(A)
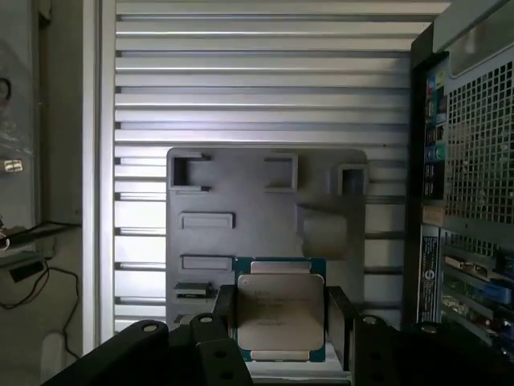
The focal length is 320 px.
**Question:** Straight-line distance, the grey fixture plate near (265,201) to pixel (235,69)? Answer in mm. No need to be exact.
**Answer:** Best guess: 149 millimetres.

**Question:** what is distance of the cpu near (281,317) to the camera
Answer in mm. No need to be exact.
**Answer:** I'd say 141 millimetres.

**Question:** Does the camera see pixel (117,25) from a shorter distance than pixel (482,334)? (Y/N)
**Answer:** N

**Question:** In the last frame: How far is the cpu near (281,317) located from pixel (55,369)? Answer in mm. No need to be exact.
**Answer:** Roughly 1455 millimetres in a straight line.

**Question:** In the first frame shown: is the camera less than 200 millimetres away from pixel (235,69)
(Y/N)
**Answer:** N

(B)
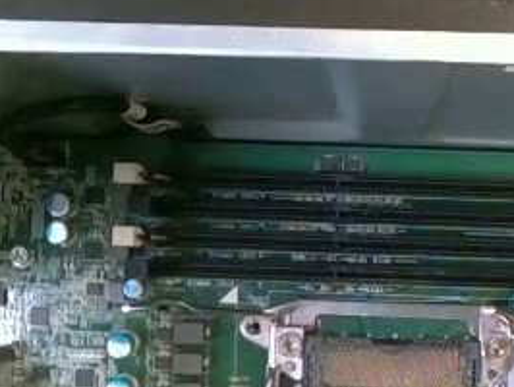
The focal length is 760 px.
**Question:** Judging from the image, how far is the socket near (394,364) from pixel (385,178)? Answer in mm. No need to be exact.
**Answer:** About 63 millimetres.

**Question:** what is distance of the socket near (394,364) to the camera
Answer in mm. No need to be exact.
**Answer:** Roughly 249 millimetres from the viewpoint.

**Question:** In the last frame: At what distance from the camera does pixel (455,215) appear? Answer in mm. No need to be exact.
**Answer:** Estimated at 254 millimetres.

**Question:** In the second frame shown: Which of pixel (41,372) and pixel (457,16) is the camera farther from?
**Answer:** Pixel (41,372) lies farther out.

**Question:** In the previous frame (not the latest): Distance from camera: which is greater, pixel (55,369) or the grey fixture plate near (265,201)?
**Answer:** I'd go with pixel (55,369).

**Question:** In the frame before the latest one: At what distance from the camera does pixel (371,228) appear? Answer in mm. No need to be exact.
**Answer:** Close to 348 millimetres.

